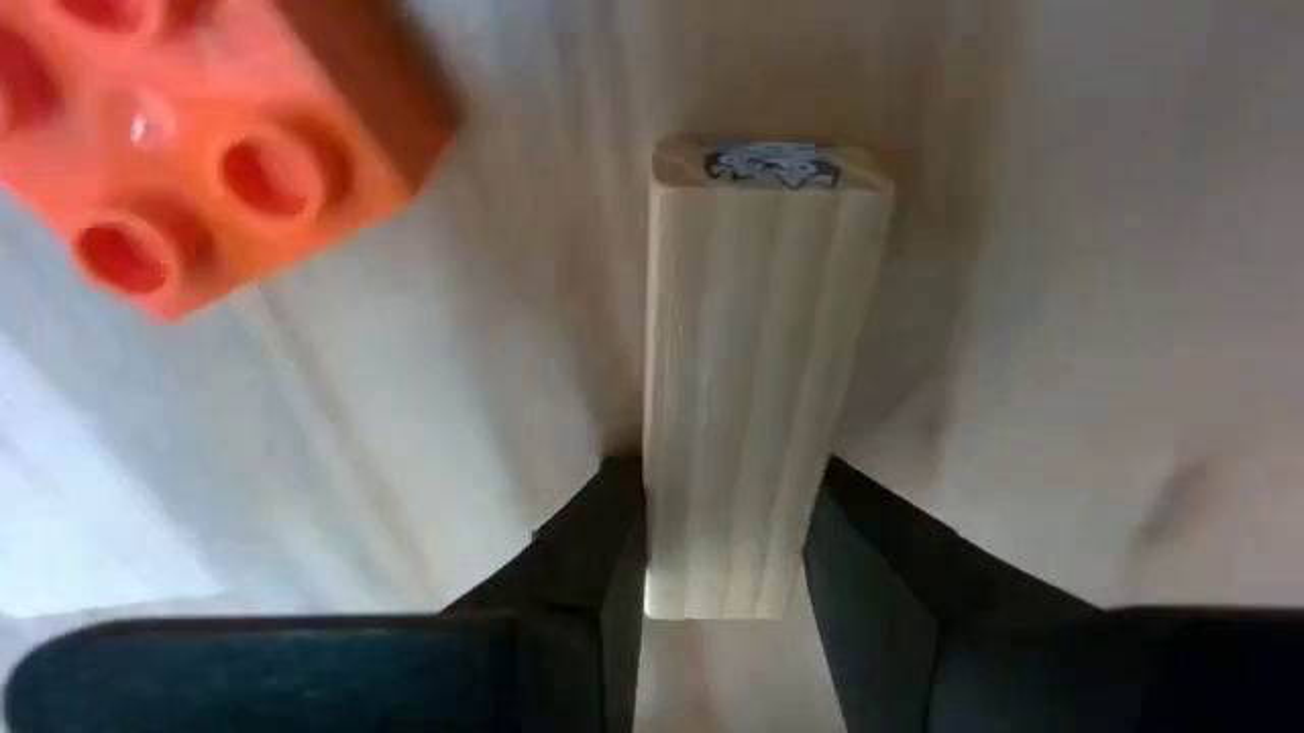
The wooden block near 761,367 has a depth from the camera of 3.1 inches.
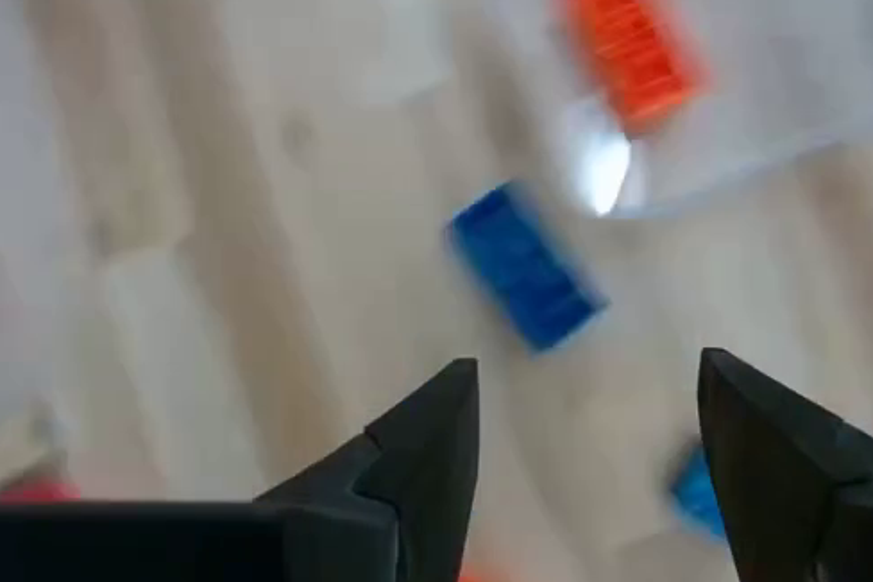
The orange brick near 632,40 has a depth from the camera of 8.8 inches.
